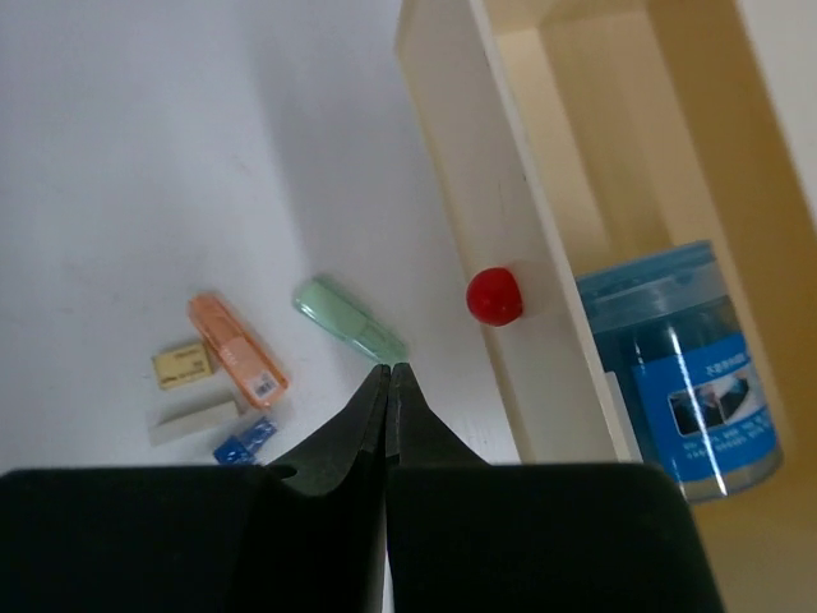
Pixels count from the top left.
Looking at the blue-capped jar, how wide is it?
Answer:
It's about 1.6 in across.
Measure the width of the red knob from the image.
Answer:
0.7 in wide.
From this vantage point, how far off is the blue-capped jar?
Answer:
The depth is 5.6 in.
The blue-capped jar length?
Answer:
Estimated 2.8 in.
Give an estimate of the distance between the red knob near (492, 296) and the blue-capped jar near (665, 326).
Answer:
I get 2.0 in.
